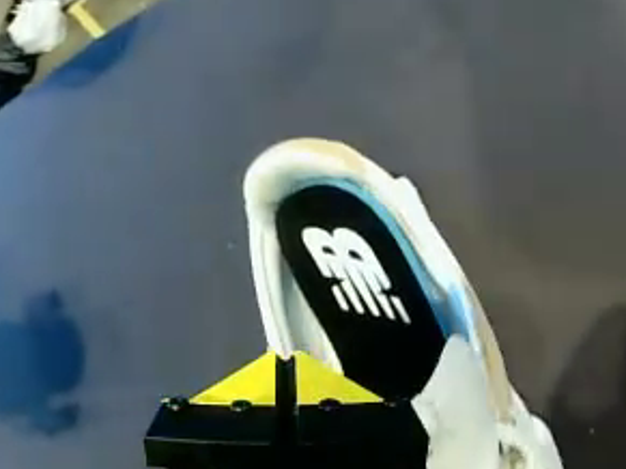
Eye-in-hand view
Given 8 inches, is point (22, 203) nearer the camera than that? No
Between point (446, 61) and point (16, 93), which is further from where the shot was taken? Point (16, 93)
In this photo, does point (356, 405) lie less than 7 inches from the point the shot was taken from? Yes
